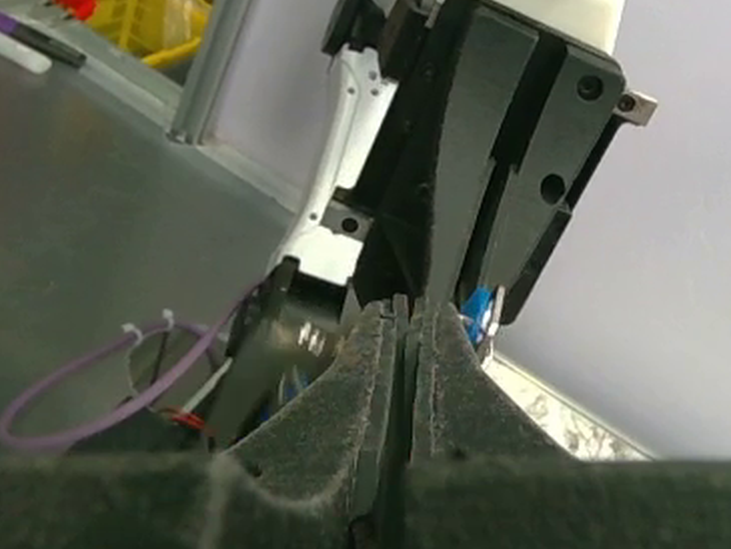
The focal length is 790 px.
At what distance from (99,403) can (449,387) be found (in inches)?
21.04

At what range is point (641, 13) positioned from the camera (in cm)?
63.7

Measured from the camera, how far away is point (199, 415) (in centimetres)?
60.3

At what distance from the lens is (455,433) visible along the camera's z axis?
8.3 cm

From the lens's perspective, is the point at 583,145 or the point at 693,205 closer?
the point at 583,145

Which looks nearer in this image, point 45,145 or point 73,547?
point 73,547

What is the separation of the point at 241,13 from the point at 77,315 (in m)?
0.333

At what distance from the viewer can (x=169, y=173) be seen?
811mm

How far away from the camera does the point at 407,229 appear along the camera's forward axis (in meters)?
0.252

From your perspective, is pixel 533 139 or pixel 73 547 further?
pixel 533 139

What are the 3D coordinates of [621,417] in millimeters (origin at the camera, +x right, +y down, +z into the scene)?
(278, 155, 838)

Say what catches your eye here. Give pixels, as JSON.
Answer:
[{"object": "blue tag", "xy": [477, 313]}]

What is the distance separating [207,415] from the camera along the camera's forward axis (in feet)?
1.930

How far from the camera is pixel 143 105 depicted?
872mm

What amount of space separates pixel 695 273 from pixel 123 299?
51.8 centimetres

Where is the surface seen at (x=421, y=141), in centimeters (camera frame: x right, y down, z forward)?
(1.8, -4.3, 24.8)

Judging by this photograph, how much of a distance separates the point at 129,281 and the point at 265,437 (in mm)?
625

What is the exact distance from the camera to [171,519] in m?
0.034
